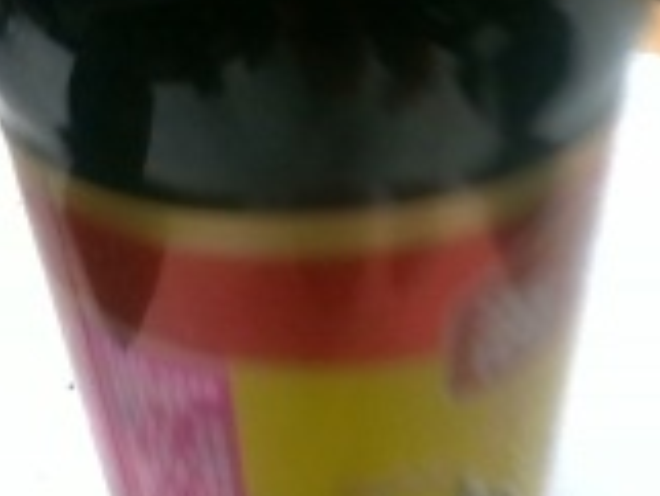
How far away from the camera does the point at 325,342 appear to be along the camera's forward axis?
0.07 metres

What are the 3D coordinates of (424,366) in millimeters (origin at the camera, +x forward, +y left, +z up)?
(77, -8, -10)

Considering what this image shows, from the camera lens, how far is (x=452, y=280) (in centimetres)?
7.4

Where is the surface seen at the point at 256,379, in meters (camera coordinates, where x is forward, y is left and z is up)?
(0.075, 0.006, -0.011)

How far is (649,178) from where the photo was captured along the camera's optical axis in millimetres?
301

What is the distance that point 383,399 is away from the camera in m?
0.08

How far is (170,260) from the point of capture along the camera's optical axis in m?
0.07

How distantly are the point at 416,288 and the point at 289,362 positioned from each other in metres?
0.01

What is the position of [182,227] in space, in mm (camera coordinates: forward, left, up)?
(68, 11, 2)

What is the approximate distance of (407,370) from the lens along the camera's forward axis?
0.08 m

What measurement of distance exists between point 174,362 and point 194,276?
0.035 feet

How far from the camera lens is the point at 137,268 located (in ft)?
0.24

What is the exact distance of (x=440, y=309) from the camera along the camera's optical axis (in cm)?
7.5

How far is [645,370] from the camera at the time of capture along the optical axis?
0.23m

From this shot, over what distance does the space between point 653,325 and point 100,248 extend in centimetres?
20.3

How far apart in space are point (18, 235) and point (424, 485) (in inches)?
8.96
